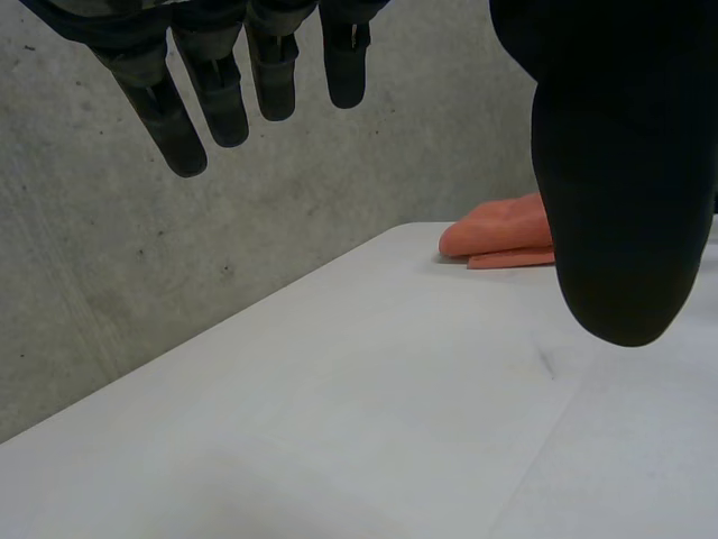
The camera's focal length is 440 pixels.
Work out how far the surface at (44, 47) is from the camera's viewpoint. Use a full sentence.
Looking through the camera, the surface at (44, 47) is about 533 mm away.

Looking at this photo, what's the depth of the surface at (45, 32)? Use a full sentence.
The surface at (45, 32) appears at a camera distance of 534 mm.

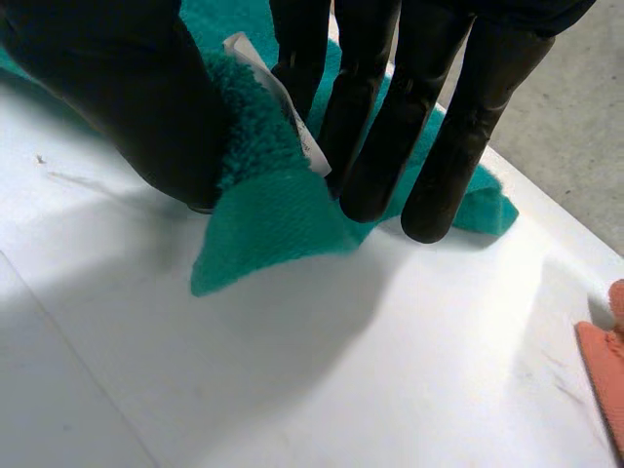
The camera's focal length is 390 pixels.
Work out how far the surface at (24, 112) is from the camera's viewpoint. Use a full sentence.
Looking through the camera, the surface at (24, 112) is about 127 mm away.

Looking at this photo, what's the depth of the surface at (565, 57)? Use a full sentence.
The surface at (565, 57) appears at a camera distance of 449 mm.

